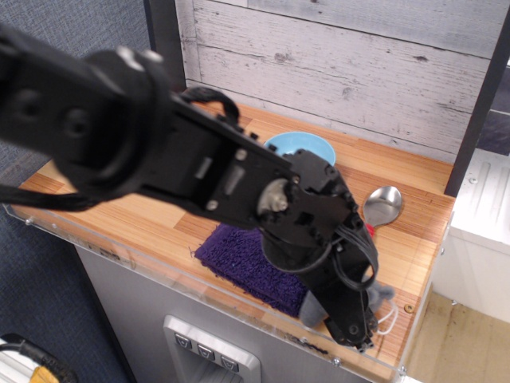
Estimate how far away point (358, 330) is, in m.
0.27
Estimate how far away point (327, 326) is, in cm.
29.9
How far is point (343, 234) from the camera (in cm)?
25.8
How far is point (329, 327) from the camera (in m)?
0.30
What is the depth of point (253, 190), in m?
0.19
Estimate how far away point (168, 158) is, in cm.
16.5
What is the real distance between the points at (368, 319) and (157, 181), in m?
0.18
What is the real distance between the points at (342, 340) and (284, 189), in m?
0.13
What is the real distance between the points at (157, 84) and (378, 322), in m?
0.22
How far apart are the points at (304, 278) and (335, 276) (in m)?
0.02
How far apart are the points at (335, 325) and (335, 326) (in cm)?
0.0
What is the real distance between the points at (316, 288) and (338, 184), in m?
0.08
